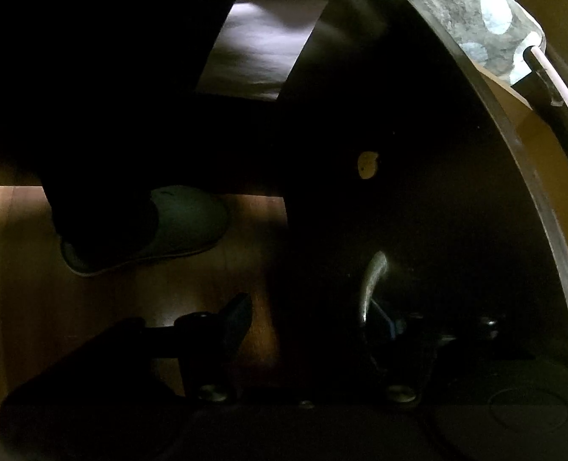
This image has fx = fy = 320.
Prompt: Work out how far point (481,51) is from the camera's viewpoint.
Response: 31.0 centimetres.

Prompt: Does point (163,244) appear closer to the camera than point (250,32) in this picture? True or false?
Response: False.

Prompt: Which one is less deep in the scene, point (213,218) or point (212,64)?
Response: Point (212,64).

Prompt: Does point (268,234) appear deeper in the image than point (253,50)? True or false?
Response: True.

Prompt: how far between point (268,234) and point (250,32)
Response: 34.4 centimetres.

